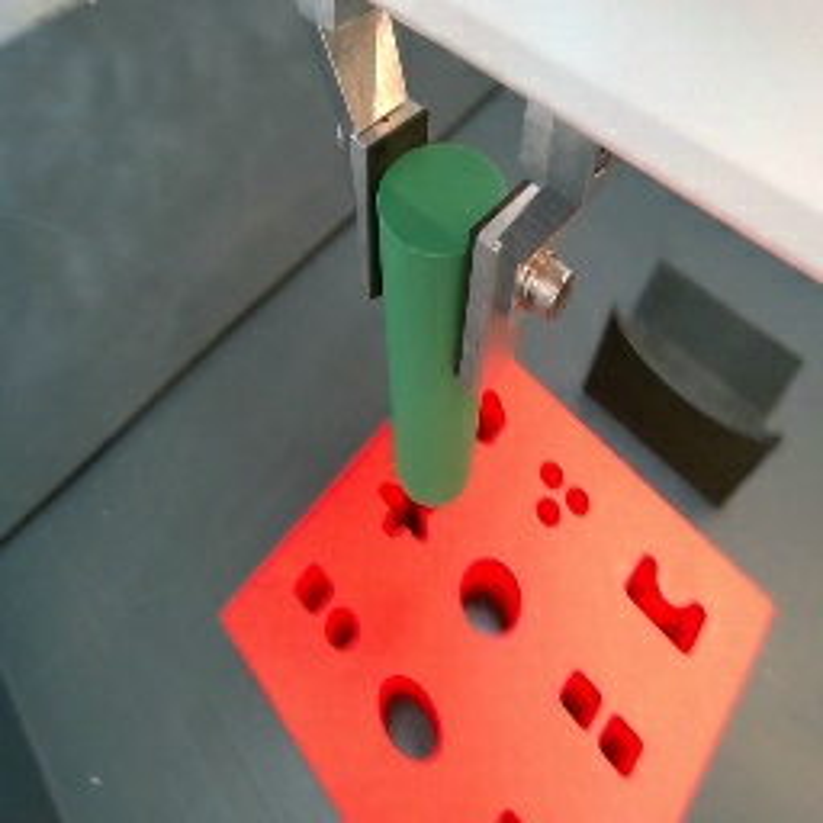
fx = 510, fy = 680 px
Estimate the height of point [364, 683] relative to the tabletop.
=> 5.0 centimetres
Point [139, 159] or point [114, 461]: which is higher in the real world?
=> point [139, 159]
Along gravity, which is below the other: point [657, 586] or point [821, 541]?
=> point [821, 541]
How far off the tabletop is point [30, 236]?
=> 9.7 centimetres
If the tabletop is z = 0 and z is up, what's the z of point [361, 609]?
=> 5.0 centimetres
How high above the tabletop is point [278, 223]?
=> 3.1 centimetres
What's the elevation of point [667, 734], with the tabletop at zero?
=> 5.0 centimetres
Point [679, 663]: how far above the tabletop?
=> 5.0 centimetres
